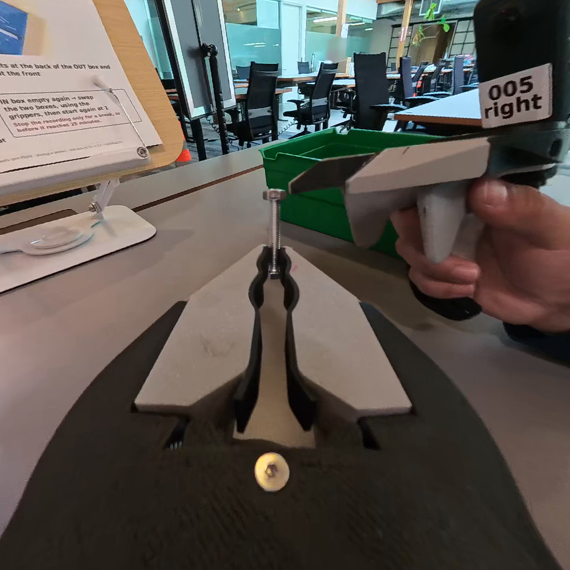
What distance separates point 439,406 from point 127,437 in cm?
6.8

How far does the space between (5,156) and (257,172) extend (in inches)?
18.21

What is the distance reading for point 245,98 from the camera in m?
2.72

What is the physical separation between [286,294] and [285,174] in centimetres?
30.9

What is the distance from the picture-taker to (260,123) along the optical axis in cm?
297.7

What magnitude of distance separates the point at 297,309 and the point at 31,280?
0.37 m

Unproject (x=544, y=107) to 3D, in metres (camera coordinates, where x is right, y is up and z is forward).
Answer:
(0.157, 0.108, 0.173)

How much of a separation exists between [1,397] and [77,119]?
0.884ft

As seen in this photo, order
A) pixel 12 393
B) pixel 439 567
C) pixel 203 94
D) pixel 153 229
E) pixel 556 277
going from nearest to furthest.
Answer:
1. pixel 439 567
2. pixel 556 277
3. pixel 12 393
4. pixel 153 229
5. pixel 203 94

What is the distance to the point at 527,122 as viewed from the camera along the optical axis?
186mm

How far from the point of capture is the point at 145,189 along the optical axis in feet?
1.85

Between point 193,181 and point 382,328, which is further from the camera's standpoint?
point 193,181

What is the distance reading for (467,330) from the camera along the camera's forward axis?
26.1 centimetres

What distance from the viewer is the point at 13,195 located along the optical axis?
25.1 centimetres

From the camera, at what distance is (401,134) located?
0.45m

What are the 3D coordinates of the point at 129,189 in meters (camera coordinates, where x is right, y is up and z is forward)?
(-0.318, 0.196, 0.560)

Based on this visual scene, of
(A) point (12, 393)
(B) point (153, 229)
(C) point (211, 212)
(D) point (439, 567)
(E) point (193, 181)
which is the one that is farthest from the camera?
(E) point (193, 181)

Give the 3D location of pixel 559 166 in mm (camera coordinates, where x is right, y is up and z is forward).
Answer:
(3004, 1314, 3175)

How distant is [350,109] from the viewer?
427.3 centimetres

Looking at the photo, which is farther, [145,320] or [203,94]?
[203,94]

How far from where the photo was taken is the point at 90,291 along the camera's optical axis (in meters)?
0.30

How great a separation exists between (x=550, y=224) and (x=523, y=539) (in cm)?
16.6
